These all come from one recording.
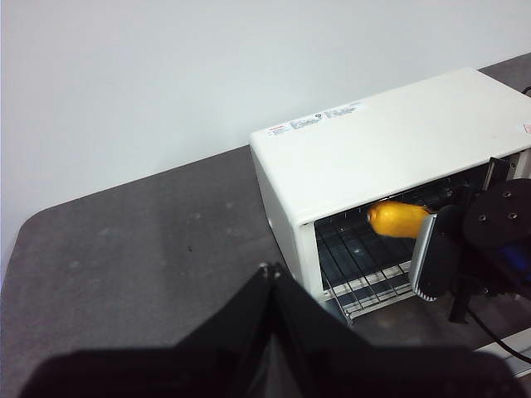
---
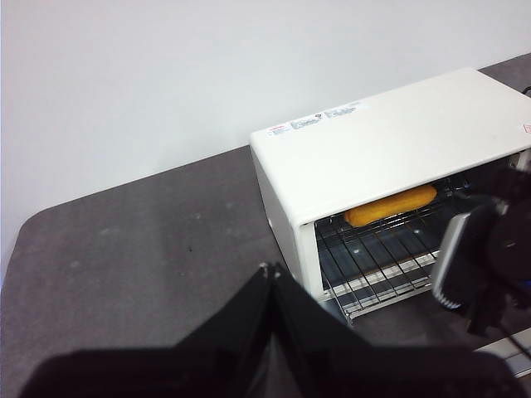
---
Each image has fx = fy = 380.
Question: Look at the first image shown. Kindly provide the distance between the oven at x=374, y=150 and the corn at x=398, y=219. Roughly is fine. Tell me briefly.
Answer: Close to 4 inches.

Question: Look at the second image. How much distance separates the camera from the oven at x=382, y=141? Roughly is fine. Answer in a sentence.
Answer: I'd estimate 18 inches.

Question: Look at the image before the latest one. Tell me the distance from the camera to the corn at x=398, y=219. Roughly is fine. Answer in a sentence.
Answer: It's 15 inches away.

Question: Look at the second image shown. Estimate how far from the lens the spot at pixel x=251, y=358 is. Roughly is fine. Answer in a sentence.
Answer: The depth is 3 inches.

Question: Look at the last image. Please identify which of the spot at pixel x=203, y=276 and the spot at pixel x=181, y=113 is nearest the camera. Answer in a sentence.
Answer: Pretty sure it's the spot at pixel x=203, y=276.

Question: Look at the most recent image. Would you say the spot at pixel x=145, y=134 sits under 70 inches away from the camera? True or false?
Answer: True

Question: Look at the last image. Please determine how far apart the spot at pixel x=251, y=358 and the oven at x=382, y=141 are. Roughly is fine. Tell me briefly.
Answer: Straight line: 17 inches.

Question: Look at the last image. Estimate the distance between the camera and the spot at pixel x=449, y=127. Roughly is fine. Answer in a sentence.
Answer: The camera is 18 inches from the spot at pixel x=449, y=127.

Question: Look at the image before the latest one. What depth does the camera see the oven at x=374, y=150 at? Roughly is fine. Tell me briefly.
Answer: Maybe 18 inches.

